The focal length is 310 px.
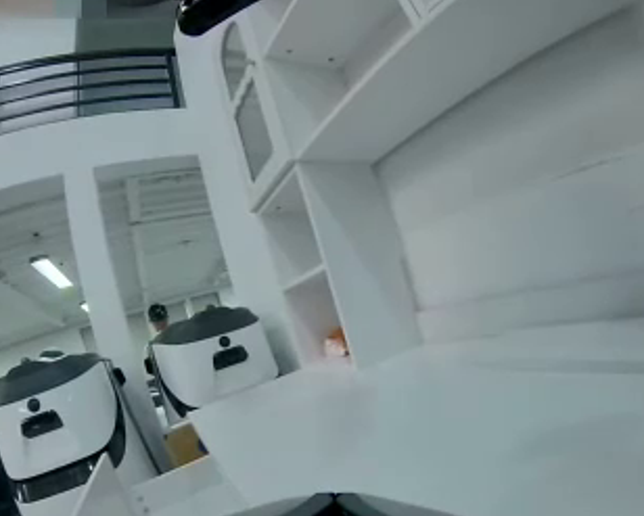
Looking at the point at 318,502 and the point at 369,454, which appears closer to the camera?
the point at 318,502

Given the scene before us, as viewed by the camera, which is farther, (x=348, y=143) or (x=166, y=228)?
(x=166, y=228)

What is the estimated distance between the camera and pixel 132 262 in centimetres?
370.9

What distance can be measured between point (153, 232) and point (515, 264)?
12.035ft

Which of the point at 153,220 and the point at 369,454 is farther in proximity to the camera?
the point at 153,220

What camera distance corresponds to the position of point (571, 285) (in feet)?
1.548

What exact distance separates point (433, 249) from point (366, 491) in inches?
24.29

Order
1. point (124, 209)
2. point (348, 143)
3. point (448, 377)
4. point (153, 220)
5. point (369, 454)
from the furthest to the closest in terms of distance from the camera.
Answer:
point (153, 220) > point (124, 209) > point (348, 143) > point (448, 377) > point (369, 454)

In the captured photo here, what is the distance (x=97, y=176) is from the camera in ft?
6.767

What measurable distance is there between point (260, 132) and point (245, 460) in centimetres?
79.1

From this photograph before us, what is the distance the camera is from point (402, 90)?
0.567 m

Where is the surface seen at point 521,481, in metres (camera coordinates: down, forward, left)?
(0.145, 0.155, -0.139)

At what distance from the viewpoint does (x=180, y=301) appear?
437.1 cm

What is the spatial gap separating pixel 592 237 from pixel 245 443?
648mm

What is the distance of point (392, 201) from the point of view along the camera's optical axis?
0.835 meters

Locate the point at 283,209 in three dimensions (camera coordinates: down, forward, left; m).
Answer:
(-0.145, 0.973, 0.115)

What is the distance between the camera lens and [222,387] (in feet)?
4.051

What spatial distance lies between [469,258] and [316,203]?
1.161 ft

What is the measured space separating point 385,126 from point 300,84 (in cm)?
27.4

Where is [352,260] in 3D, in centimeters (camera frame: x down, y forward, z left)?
(0.3, 73.2, -6.9)

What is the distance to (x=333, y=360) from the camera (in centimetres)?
86.3

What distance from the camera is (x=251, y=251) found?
1699mm

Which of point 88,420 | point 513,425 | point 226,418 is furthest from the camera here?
point 88,420
